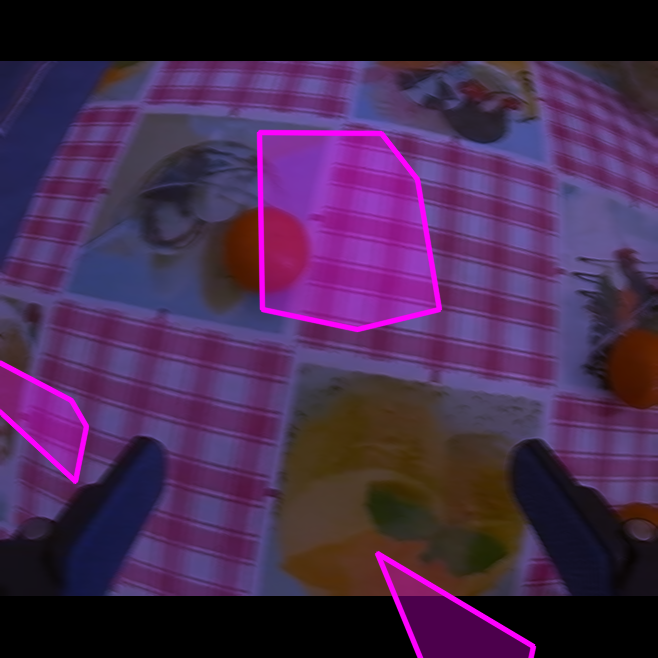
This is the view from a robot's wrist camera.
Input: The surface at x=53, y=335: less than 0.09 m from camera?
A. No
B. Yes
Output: A.
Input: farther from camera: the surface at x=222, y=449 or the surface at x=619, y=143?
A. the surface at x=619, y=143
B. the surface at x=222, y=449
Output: A.
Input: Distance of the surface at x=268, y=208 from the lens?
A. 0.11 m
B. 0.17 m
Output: B.
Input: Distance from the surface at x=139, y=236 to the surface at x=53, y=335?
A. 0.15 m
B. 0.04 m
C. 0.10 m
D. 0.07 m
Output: D.
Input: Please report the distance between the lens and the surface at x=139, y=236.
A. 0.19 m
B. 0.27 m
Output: A.
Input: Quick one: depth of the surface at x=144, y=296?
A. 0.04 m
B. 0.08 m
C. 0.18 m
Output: C.
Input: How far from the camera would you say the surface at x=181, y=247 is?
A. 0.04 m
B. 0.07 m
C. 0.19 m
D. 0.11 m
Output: C.
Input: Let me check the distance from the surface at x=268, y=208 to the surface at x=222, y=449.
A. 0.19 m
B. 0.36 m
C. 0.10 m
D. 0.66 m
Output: C.
